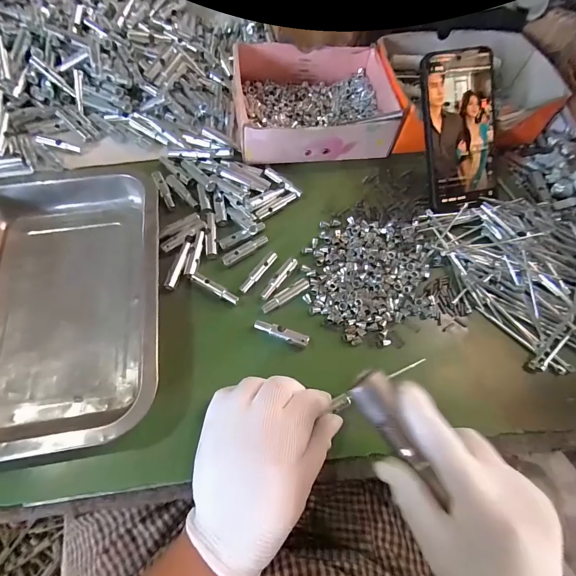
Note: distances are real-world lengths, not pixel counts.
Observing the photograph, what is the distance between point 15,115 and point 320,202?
36.2 cm

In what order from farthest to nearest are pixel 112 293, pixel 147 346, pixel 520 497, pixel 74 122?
pixel 74 122 > pixel 112 293 > pixel 147 346 > pixel 520 497

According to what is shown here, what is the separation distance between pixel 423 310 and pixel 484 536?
180 mm

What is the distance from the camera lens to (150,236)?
306mm

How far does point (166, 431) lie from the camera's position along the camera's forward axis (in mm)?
267

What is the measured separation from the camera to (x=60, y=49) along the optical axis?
15.54 inches

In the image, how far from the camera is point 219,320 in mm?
313

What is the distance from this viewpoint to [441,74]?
0.34m

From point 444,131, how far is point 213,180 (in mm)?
252

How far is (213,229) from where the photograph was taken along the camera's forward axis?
1.135 ft

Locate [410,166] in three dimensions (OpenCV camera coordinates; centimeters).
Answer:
(14.7, -14.6, 39.5)

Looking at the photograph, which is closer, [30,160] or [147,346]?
[147,346]

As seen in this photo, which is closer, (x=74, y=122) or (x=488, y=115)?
(x=488, y=115)

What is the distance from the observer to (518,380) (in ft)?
1.78

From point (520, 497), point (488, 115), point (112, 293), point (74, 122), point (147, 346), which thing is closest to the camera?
point (520, 497)

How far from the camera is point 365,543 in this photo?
36.1 centimetres

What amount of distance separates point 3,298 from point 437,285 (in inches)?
16.56

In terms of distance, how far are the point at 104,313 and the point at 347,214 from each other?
0.872 ft

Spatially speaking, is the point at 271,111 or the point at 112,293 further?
the point at 271,111

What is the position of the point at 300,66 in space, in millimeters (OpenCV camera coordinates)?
(15, -277, 413)

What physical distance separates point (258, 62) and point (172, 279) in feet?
0.93

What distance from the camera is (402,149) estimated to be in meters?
0.40

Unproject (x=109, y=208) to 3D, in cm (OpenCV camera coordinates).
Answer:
(-19.2, -8.6, 35.7)
